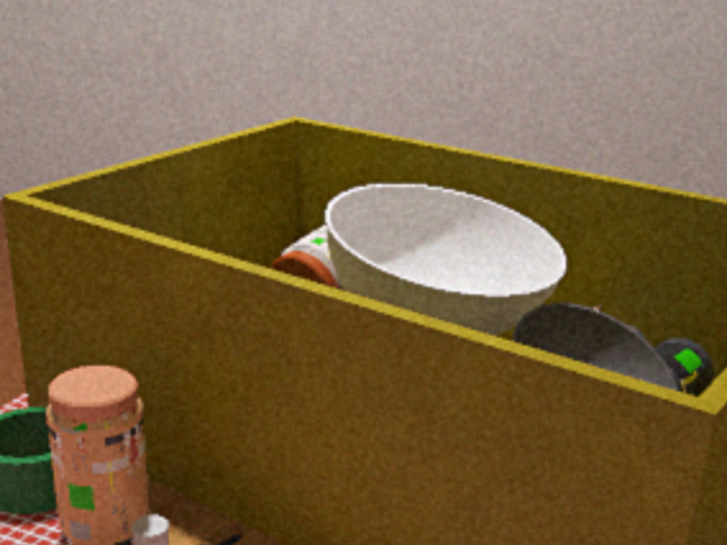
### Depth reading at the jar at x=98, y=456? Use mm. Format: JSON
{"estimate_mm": 714}

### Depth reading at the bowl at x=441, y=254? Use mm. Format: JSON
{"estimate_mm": 867}

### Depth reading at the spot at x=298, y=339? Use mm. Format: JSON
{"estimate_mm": 701}

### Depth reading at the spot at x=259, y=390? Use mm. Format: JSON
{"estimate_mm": 738}

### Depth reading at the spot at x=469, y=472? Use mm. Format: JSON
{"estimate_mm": 646}

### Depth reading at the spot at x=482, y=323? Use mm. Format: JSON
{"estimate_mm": 727}

